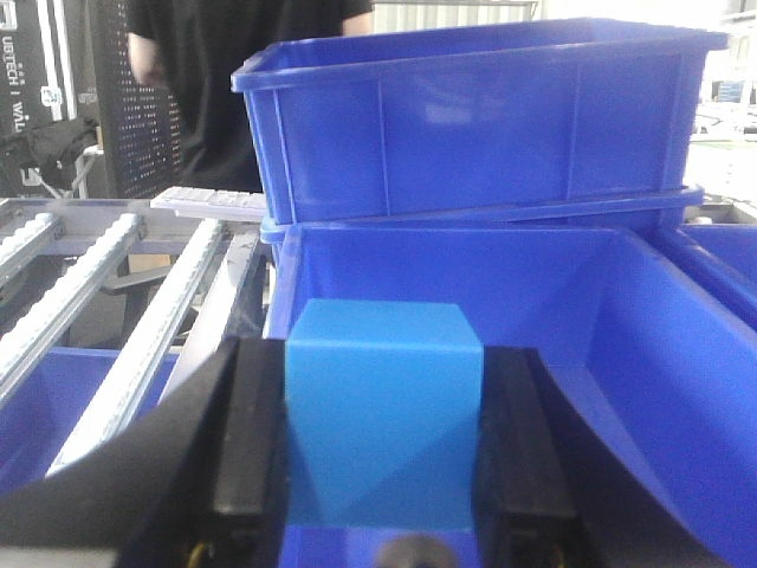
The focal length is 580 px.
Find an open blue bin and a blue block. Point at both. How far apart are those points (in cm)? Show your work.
Open blue bin: at (451, 256), depth ≈ 60.8 cm
Blue block: at (382, 407), depth ≈ 10.5 cm
Offset across the image ≈ 9.3 cm
Depth offset = 60.8 - 10.5 = 50.3 cm
Total distance = √(offset across the image² + depth offset²) = √(9.3² + 50.3²) = 51.2 cm
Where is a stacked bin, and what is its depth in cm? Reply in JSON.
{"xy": [472, 118], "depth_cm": 58.0}
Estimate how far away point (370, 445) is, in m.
0.107
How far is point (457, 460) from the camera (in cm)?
10.6
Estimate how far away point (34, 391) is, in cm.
95.8
